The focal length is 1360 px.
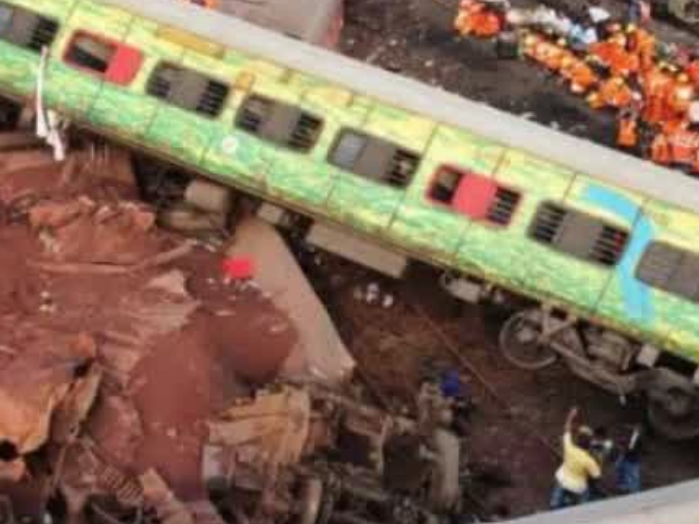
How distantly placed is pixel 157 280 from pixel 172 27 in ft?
12.5

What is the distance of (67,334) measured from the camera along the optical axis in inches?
643

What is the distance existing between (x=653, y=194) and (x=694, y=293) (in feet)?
4.23

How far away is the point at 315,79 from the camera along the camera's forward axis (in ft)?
60.1

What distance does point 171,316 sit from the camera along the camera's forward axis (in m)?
17.0

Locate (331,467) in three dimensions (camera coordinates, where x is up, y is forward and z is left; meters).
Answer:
(-2.25, 14.94, 0.20)

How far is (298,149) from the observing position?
18.3 metres

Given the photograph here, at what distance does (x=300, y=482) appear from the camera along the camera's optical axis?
14.5 m

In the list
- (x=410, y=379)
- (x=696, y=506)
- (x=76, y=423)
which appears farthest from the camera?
(x=410, y=379)

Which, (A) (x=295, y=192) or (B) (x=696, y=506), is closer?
(B) (x=696, y=506)

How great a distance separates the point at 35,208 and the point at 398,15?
619 inches

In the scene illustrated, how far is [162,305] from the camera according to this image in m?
17.3

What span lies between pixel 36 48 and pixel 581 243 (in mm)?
8631

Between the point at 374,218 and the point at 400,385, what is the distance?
2258mm

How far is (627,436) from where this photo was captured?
56.7 ft

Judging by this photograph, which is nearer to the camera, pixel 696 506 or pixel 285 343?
pixel 696 506

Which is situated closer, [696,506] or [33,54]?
[696,506]

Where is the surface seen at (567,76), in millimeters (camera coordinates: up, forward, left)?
(3796, 27547, -4444)

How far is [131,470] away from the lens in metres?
14.9

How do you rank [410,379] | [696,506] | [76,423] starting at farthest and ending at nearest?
1. [410,379]
2. [76,423]
3. [696,506]

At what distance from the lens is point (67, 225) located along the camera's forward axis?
1843 cm

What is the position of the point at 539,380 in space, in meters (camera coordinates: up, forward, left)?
(-1.59, 18.28, -2.56)

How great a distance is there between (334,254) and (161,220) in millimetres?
2559
